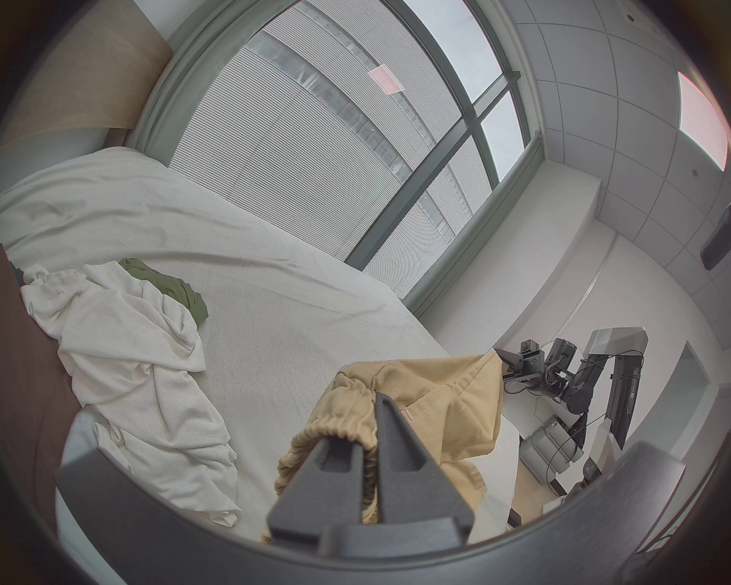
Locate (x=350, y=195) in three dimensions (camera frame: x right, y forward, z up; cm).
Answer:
(-9.8, 125.3, 65.7)

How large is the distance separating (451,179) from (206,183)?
1.742 meters

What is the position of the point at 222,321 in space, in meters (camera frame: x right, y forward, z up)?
(-0.244, 0.291, -0.048)

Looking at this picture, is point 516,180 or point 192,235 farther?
point 516,180

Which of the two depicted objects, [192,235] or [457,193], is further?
[457,193]

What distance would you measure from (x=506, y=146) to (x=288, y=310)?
2.515 metres

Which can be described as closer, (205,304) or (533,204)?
(205,304)

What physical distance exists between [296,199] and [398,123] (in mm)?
863

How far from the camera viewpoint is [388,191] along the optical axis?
1.375 metres

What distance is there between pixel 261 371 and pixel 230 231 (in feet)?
1.671

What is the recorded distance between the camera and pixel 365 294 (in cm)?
100.5

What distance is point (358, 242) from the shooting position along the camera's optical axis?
59.96 inches

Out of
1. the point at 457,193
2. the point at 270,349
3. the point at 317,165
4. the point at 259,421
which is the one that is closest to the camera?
the point at 259,421

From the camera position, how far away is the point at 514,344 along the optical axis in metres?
2.045

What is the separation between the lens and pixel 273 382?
0.897 ft

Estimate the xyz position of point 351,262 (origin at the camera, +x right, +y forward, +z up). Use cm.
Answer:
(-10.1, 152.6, 23.8)

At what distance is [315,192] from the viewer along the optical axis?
1.128 meters

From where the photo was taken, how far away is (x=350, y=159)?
1.101 m

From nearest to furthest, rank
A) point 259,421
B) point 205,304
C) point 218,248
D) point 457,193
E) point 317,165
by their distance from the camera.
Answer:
point 259,421
point 205,304
point 218,248
point 317,165
point 457,193

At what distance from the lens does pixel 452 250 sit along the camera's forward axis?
1.786 metres

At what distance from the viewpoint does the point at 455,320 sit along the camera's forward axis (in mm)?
1961

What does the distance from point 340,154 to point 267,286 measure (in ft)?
3.357

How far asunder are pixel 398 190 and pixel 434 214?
0.417m
